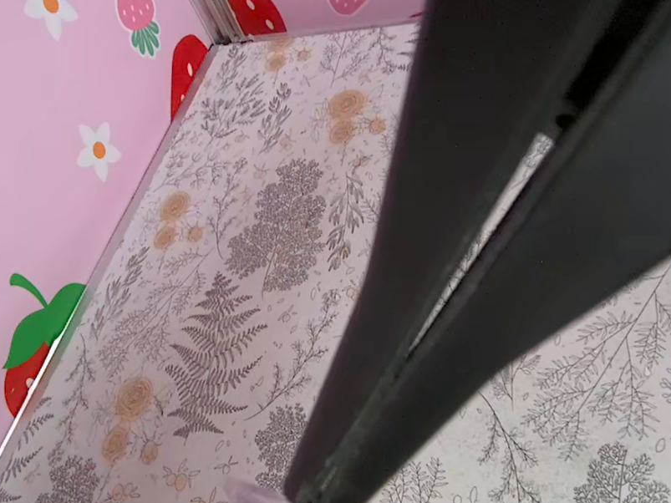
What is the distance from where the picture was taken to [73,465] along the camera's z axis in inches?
19.37

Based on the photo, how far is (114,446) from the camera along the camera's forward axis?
0.489 metres

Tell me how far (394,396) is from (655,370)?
384 mm

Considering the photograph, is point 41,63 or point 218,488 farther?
point 41,63

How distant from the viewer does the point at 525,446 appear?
0.386 meters

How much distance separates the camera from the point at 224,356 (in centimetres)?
50.5

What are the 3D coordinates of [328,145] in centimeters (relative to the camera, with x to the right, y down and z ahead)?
(-1.0, -10.3, 60.9)

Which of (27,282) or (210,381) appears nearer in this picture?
(210,381)

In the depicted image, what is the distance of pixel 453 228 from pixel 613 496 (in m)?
0.363

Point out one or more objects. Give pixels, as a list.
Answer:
- lilac-tagged key (253,502)

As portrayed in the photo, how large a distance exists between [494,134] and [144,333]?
53.6 cm

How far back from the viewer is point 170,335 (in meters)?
0.538

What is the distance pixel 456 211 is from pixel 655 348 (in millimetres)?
396

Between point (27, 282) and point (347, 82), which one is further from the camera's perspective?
point (347, 82)

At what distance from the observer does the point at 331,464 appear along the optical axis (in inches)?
3.00

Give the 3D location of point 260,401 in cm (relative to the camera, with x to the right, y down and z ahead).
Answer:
(-6.6, 12.1, 46.9)

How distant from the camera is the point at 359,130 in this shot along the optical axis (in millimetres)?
606

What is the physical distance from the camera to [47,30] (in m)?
0.589
